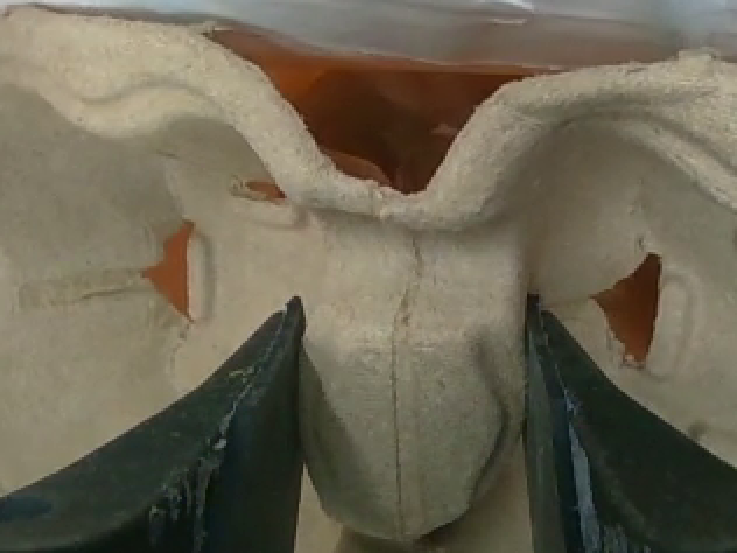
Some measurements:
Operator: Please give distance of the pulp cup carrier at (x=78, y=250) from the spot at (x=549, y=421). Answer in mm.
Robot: 105 mm
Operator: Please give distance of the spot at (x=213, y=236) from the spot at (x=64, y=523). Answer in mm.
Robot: 100 mm
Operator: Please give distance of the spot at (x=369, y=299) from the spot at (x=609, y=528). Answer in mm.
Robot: 63 mm
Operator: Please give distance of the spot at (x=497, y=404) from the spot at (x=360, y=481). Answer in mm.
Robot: 22 mm
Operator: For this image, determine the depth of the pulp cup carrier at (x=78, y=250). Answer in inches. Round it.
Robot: 7 in
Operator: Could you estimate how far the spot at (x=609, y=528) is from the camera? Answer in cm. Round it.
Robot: 7 cm
